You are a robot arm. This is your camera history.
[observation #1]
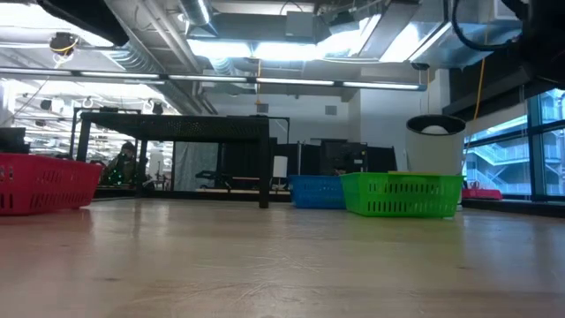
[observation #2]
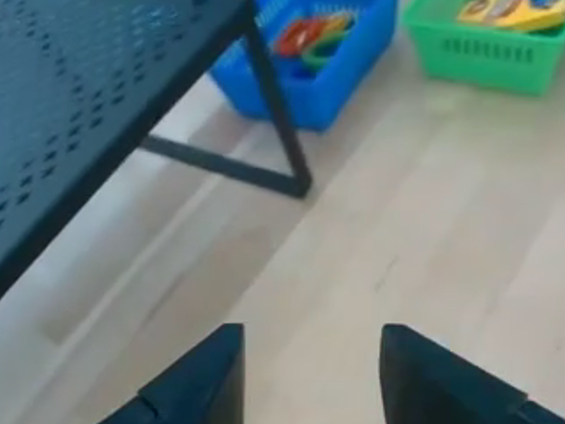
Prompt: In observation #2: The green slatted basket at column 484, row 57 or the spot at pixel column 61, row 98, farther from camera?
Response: green slatted basket at column 484, row 57

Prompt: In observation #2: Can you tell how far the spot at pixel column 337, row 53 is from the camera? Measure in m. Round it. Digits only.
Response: 0.41

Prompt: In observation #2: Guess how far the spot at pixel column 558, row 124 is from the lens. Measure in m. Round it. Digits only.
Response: 0.40

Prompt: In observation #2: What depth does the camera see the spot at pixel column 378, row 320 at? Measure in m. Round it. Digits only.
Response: 0.34

